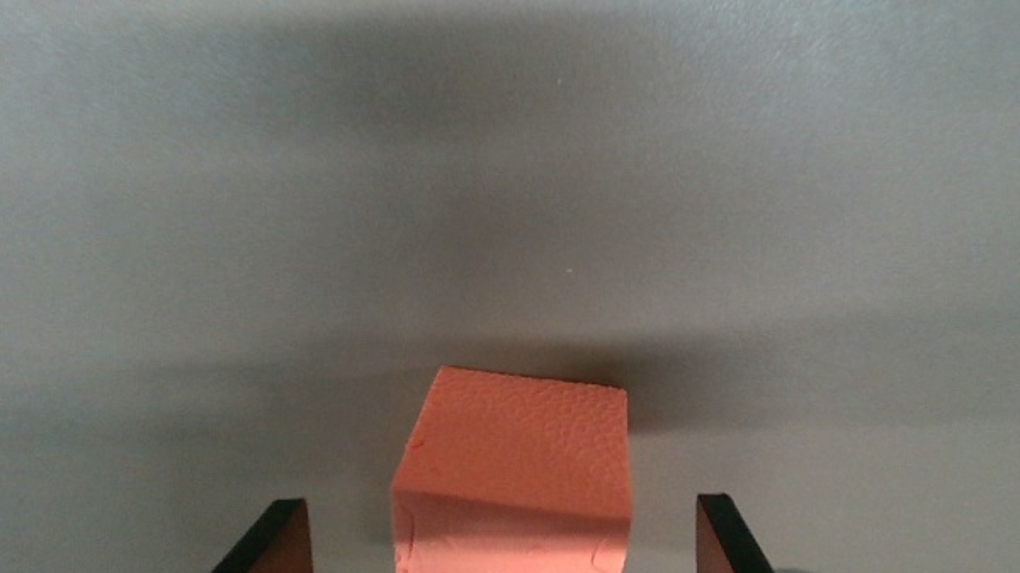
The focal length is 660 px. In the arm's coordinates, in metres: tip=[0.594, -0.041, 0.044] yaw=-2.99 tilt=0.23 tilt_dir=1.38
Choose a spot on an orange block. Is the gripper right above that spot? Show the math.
Orange block: at (512, 485)
Spot straight below the gripper: (505, 510)
Offset right in the picture ≈ 0.003 m
Offset up in the picture ≈ 0.012 m
Picture right, in the arm's axes = (cos(yaw), sin(yaw)) = (cos(-2.99), sin(-2.99)) = (-0.989, -0.151)
Picture up, in the arm's axes = (-sin(yaw), cos(yaw)) = (0.151, -0.989)
Move = offset right · picture right + offset up · picture up = 0.003 · (-0.989, -0.151) + 0.012 · (0.151, -0.989) = (-0.001, -0.012) m
Goal = tip + move = (0.594, -0.041) + (-0.001, -0.012) = (0.593, -0.053) m
Length of the move = √((-0.001)² + (-0.012)²) = 0.012 m
Lined up (within 0.02 m)? 0.012 < 0.02, so yes
